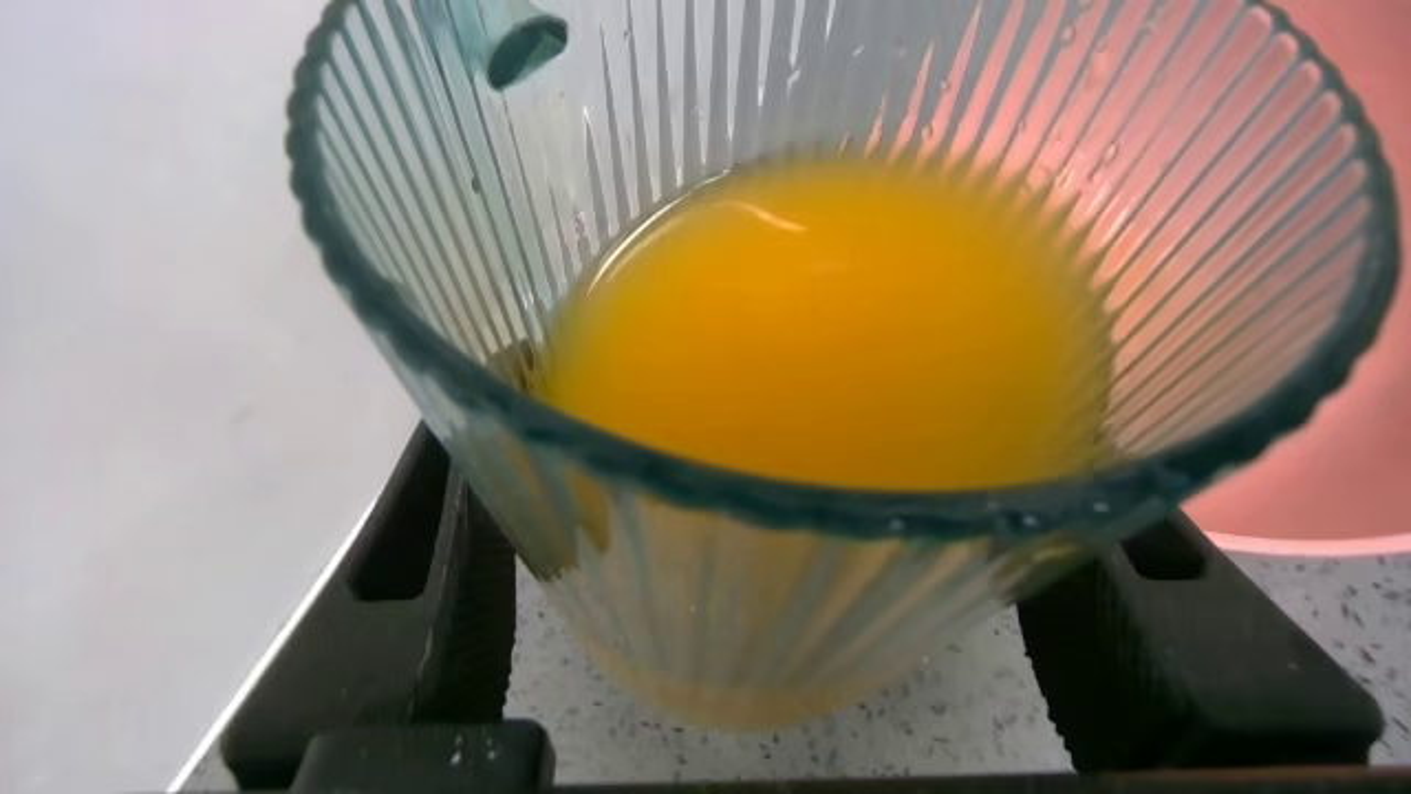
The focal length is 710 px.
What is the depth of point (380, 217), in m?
0.07
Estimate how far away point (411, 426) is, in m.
0.33
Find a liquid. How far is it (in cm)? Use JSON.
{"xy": [834, 331], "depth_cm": 11.3}
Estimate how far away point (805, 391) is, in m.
0.11
